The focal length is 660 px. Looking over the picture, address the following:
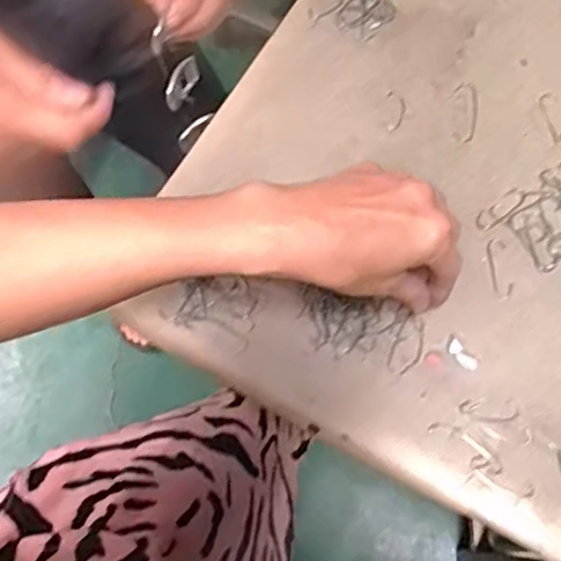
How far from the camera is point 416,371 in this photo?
42.4 centimetres

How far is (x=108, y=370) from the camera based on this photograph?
1.247 metres

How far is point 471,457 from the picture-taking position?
0.403 m

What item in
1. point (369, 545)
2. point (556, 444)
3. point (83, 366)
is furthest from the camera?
point (83, 366)

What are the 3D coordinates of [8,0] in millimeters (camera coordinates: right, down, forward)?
(-206, -213, 514)

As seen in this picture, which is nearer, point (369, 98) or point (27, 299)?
point (27, 299)

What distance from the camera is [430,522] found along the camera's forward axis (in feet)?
3.616

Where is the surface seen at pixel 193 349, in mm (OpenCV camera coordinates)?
(-56, 45, 446)

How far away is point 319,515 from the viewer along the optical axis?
3.789 feet

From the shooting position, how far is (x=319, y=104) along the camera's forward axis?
0.492 metres

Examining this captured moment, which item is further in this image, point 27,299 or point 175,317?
point 175,317

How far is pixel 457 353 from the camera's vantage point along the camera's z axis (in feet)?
1.373

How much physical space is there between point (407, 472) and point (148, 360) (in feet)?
2.923

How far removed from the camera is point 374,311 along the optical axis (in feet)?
1.442

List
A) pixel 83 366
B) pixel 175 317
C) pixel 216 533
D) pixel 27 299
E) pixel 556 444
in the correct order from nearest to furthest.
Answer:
1. pixel 27 299
2. pixel 556 444
3. pixel 175 317
4. pixel 216 533
5. pixel 83 366

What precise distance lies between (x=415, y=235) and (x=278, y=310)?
0.140m

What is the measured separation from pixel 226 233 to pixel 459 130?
240 millimetres

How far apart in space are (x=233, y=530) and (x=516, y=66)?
0.419 meters

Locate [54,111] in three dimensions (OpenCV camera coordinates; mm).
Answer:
(-118, -89, 356)

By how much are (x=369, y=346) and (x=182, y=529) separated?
18.8cm

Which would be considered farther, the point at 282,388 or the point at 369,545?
the point at 369,545

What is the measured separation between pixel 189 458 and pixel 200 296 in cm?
14.4

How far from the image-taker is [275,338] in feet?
1.441
